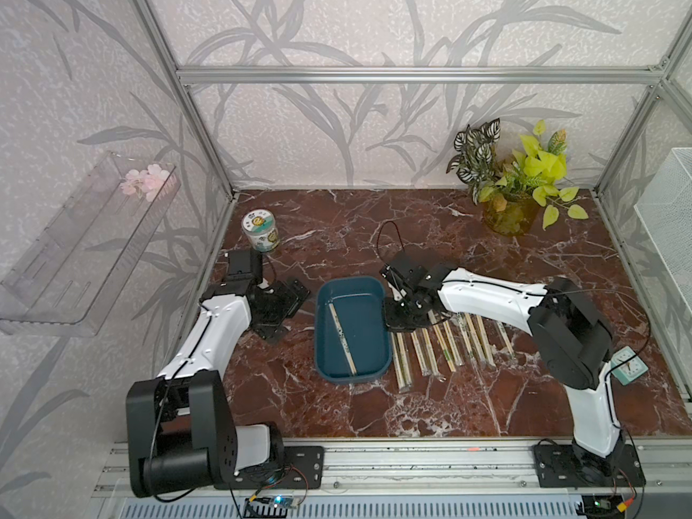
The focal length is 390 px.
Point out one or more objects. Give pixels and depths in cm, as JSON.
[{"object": "potted green plant", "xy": [509, 192], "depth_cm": 98.8}, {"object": "pink flower decoration", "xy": [150, 181], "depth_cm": 77.3}, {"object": "small printed tin can", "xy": [259, 225], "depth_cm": 103.5}]
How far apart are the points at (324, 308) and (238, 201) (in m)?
0.482
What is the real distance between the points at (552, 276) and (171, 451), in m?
0.896
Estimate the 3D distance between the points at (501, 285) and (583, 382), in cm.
16.6
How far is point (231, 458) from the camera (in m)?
0.458
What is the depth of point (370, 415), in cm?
81.5
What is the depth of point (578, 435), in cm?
64.6
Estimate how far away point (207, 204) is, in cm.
116.3
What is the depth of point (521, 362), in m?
0.887
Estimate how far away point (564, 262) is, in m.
1.056
